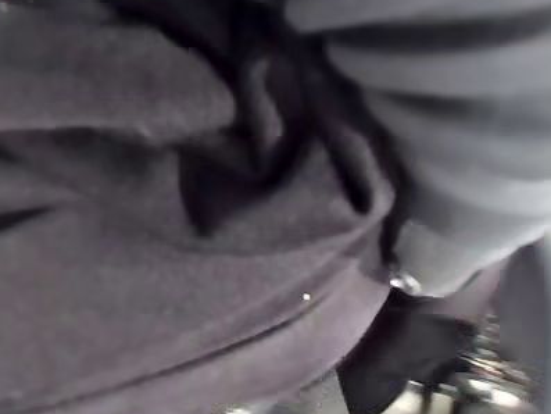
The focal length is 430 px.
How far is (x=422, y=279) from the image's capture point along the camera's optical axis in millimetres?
81

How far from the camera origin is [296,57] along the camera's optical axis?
8.3 cm

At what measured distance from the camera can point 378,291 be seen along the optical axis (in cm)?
8.8

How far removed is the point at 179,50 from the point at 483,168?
50 millimetres

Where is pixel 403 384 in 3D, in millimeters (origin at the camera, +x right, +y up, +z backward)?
(32, -45, -112)

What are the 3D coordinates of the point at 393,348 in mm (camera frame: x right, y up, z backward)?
(29, -35, -107)

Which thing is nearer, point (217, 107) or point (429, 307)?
point (217, 107)

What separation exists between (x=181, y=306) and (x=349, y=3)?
0.048 m

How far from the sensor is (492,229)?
6.7 centimetres

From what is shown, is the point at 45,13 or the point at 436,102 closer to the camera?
the point at 45,13

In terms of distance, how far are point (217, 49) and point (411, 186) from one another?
0.049 meters

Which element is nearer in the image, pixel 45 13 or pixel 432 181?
pixel 45 13

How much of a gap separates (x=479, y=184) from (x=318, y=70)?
4.3cm

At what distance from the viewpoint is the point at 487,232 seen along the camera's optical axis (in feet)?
0.221

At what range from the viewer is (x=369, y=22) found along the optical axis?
64 mm

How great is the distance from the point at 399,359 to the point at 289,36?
0.079 meters

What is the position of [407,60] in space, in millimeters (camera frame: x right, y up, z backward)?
(22, 25, -78)

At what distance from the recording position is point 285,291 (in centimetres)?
8.8

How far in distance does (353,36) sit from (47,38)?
46 mm

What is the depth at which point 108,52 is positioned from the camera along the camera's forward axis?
2.52 inches

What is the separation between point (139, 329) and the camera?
70mm
